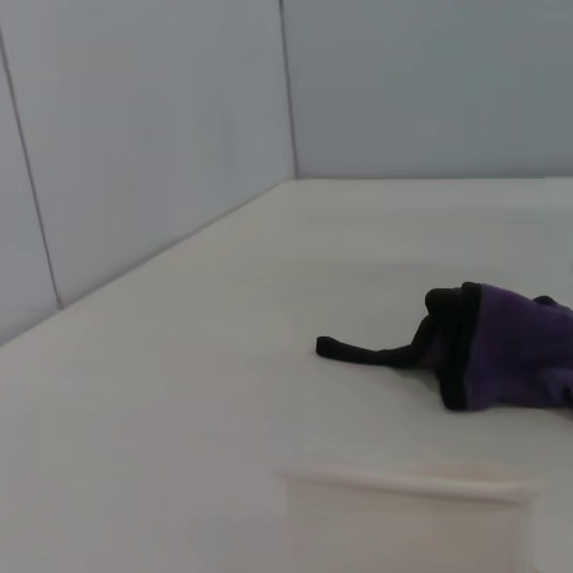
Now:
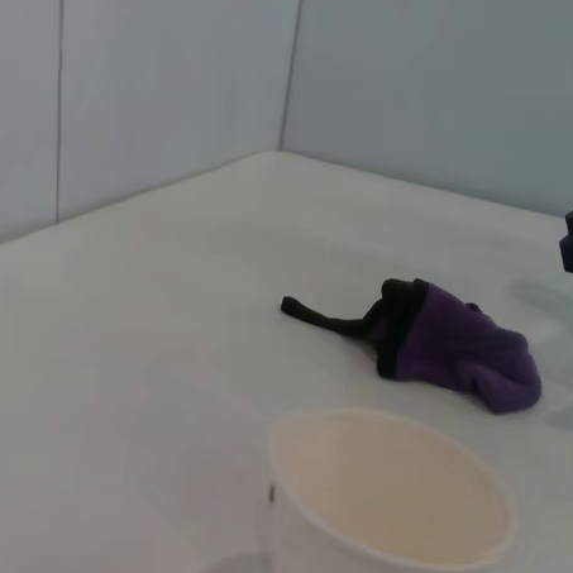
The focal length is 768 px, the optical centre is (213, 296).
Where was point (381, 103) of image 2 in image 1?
[392, 102]
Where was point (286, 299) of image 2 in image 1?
[320, 339]
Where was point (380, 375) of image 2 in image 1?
[447, 407]
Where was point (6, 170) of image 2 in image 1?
out of view
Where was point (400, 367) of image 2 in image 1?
[470, 393]
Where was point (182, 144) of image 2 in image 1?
[185, 196]
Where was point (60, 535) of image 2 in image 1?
out of view
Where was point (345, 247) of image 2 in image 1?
[383, 264]
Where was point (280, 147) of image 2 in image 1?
[296, 175]
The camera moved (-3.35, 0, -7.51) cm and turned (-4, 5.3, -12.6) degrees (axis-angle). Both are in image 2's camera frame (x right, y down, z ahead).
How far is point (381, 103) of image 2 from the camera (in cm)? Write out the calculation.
Same point in image 1: (392, 102)
Lens distortion: small
Without the rotation = (392, 102) rotated by (4, -5.3, 12.6) degrees = (365, 85)
Shift in y = 85 - 103 = -18 px
Pixels from centre = 85 - 296 = -211 px
Depth = (focal length * move down - pixels from centre * move ahead) / shift = (768 * 0 - (-211) * (-7.51)) / (-18) = (0 - 1584.61) / (-18) = -1584.61 / (-18) = 88.0 cm
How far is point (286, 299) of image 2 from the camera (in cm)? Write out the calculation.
Same point in image 1: (320, 339)
Lens distortion: small
Without the rotation = (320, 339) rotated by (4, -5.3, 12.6) degrees = (243, 300)
Shift in x = 243 - 286 = -43 px
Pixels from centre = 243 - 213 = 30 px
Depth = (focal length * move right - pixels from centre * move ahead) / shift = (768 * (-3.35) - 30 * (-7.51)) / (-43) = (-2572.8 - (-225.3)) / (-43) = -2347.5 / (-43) = 54.6 cm
